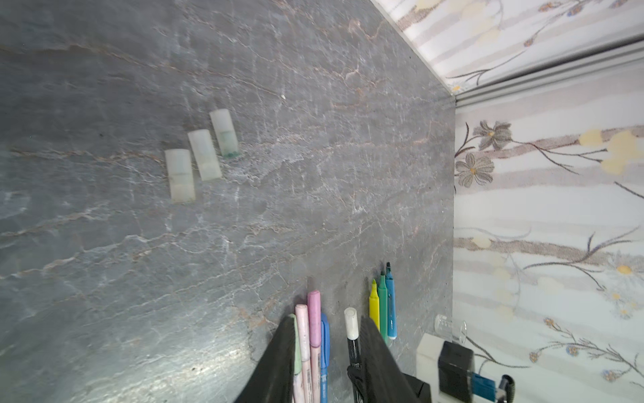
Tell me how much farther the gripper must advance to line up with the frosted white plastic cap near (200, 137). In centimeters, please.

11.1 cm

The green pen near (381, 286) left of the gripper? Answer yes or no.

No

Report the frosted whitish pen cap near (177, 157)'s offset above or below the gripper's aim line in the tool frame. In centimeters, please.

4.0 cm up

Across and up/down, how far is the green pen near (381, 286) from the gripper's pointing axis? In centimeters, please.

8.6 cm right, 19.0 cm down

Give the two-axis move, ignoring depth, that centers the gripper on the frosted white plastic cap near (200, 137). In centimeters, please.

9.6 cm left, 5.0 cm up

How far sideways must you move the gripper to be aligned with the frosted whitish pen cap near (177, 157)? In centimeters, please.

10.7 cm left

